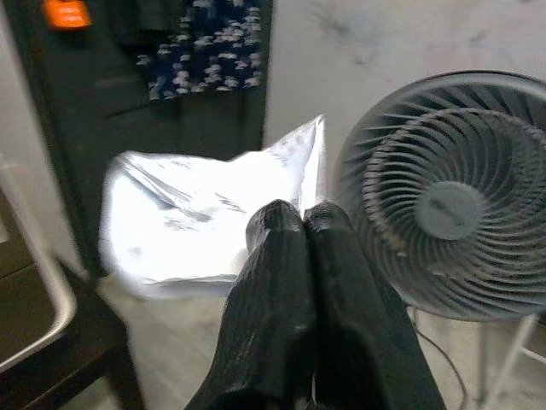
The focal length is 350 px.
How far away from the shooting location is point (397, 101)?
33.0 cm

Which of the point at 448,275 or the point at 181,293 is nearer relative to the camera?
the point at 181,293

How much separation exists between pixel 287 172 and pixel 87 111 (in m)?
0.85

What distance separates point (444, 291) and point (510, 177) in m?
0.13

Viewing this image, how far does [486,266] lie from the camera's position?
326 millimetres

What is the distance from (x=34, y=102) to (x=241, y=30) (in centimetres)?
54.9

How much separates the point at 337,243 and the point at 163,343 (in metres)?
0.94

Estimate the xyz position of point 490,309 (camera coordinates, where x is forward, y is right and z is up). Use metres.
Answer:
(0.332, 0.209, -0.102)

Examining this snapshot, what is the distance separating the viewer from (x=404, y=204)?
1.162ft

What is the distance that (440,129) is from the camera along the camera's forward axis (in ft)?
1.04

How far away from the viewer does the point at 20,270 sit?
346 millimetres

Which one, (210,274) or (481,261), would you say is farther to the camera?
(481,261)

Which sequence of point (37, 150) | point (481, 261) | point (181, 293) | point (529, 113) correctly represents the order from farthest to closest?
point (37, 150)
point (481, 261)
point (529, 113)
point (181, 293)

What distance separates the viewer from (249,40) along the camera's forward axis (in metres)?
0.99

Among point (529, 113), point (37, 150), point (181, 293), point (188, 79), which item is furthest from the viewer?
point (188, 79)

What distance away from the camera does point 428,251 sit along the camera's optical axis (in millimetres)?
356

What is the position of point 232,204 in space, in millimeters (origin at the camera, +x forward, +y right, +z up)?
(141, -16, -1)

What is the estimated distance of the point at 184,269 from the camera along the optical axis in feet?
0.39

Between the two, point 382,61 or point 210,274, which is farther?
point 382,61

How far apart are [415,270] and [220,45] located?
33.05 inches

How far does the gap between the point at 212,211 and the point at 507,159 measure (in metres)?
0.28

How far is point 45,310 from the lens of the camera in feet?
1.23

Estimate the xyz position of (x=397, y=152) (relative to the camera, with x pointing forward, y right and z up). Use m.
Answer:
(0.346, 0.125, 0.050)
